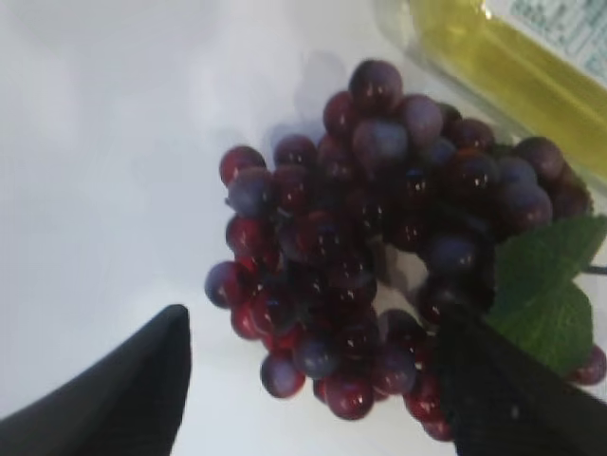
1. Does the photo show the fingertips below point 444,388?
No.
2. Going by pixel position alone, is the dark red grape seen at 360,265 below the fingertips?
No.
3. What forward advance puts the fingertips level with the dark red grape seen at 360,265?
4.5 cm forward.
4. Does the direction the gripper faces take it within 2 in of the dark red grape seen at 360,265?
Yes
